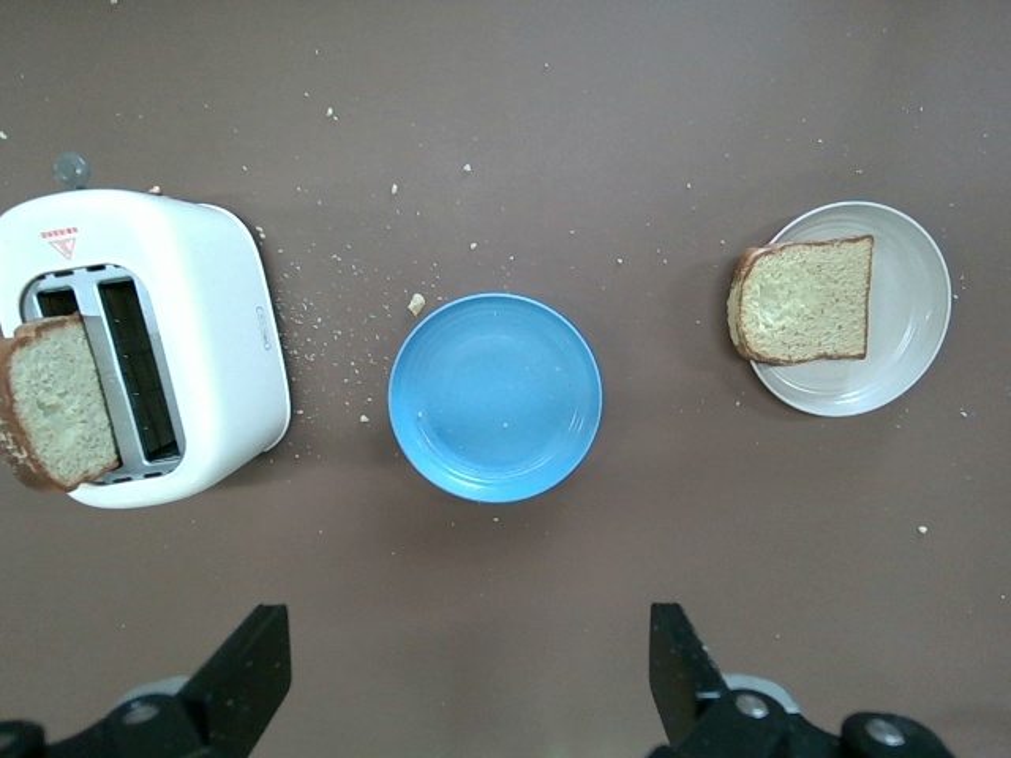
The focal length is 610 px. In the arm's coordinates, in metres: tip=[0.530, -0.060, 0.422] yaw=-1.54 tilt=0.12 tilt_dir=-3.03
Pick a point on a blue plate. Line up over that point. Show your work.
Blue plate: at (496, 395)
Spot straight below the gripper: (495, 361)
Gap right in the image ≈ 0.001 m
Gap up in the image ≈ -0.033 m
Image right, in the arm's axes = (cos(yaw), sin(yaw)) = (cos(-1.54), sin(-1.54)) = (0.031, -1.000)
Image up, in the arm's axes = (-sin(yaw), cos(yaw)) = (1.000, 0.031)
Move = gap right · image right + gap up · image up = 0.001 · (0.031, -1.000) + (-0.033) · (1.000, 0.031) = (-0.033, -0.002) m
Goal = tip + move = (0.530, -0.060) + (-0.033, -0.002) = (0.497, -0.062) m
Length of the move = √((-0.033)² + (-0.002)²) = 0.033 m
Lined up before the move (within 0.02 m)? 0.033 ≥ 0.02, so no
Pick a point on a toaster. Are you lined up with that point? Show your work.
Toaster: at (163, 280)
Spot straight below the gripper: (495, 361)
Gap right in the image ≈ -0.218 m
Gap up in the image ≈ 0.086 m
Image right, in the arm's axes = (cos(yaw), sin(yaw)) = (cos(-1.54), sin(-1.54)) = (0.031, -1.000)
Image up, in the arm's axes = (-sin(yaw), cos(yaw)) = (1.000, 0.031)
Move = gap right · image right + gap up · image up = -0.218 · (0.031, -1.000) + 0.086 · (1.000, 0.031) = (0.079, 0.221) m
Goal = tip + move = (0.530, -0.060) + (0.079, 0.221) = (0.609, 0.161) m
Length of the move = √(0.079² + 0.221²) = 0.235 m
Lined up (within 0.02 m)? 0.235 ≥ 0.02, so no
